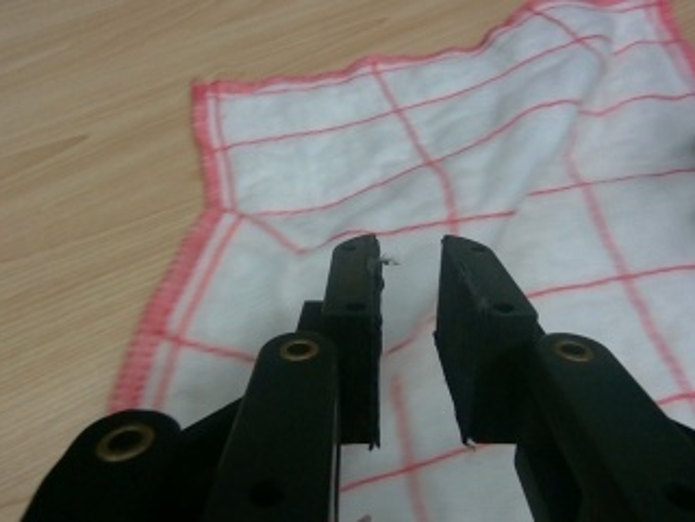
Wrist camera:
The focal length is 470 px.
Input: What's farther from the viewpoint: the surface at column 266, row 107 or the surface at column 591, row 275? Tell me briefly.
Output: The surface at column 266, row 107 is more distant.
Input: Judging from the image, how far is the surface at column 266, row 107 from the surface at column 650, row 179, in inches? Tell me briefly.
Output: About 7.2 inches, straight-line.
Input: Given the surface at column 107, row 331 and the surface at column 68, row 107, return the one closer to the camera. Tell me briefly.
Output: It looks like the surface at column 107, row 331 is nearer.
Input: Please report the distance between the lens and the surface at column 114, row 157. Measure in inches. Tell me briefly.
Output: Looks like 8.9 inches.
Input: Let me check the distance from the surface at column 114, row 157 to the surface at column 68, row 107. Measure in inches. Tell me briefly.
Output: Around 1.9 inches.
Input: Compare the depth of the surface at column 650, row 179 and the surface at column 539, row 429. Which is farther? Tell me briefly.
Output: The surface at column 650, row 179 is further away.
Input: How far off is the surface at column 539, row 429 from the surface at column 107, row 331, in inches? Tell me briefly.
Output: It comes to 6.3 inches.
